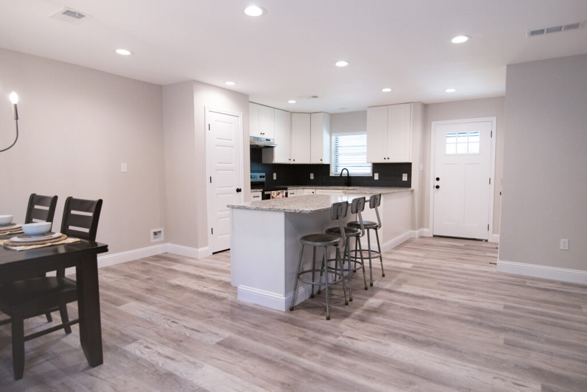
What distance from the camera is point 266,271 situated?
2.90 m

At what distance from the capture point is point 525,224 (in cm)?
375

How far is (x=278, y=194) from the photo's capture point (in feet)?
19.2

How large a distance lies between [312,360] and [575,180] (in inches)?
134

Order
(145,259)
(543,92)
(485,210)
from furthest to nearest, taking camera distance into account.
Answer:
1. (485,210)
2. (145,259)
3. (543,92)

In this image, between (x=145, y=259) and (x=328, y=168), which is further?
(x=328, y=168)

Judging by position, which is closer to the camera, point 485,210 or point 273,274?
point 273,274

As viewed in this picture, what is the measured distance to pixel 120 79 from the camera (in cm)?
420

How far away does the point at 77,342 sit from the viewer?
90.9 inches

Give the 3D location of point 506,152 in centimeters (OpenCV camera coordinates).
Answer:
(244, -50, 382)

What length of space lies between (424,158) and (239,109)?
337 cm

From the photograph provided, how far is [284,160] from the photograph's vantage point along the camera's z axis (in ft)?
21.1

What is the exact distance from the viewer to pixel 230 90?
4867 mm

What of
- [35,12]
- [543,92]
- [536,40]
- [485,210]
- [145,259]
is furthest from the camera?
[485,210]

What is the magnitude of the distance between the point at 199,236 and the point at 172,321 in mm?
1942

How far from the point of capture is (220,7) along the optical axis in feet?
7.97

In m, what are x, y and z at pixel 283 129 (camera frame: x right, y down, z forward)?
(-0.19, -1.27, 6.43)

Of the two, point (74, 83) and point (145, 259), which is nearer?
point (74, 83)

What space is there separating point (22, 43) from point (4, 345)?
2.66 metres

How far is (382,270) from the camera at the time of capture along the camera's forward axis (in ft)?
11.9

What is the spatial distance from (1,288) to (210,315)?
1.37 metres

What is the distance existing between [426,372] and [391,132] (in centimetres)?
458

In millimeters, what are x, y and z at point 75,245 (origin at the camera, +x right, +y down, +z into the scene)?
(-1268, 287, 1936)
